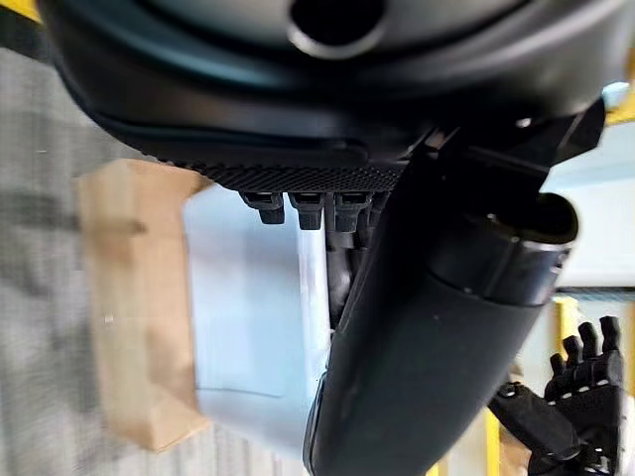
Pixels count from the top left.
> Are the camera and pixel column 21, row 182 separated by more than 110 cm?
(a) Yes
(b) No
(b)
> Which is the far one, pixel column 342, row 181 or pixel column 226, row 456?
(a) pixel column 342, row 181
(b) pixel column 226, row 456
(b)
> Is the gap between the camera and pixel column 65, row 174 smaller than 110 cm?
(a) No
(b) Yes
(b)
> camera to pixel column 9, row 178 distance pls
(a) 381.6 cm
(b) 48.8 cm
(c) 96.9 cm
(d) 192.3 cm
(b)
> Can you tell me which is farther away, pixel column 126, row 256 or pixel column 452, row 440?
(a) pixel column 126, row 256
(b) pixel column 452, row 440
(a)
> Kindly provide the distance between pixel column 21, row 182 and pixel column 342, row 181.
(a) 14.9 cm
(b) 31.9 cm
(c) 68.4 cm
(c)
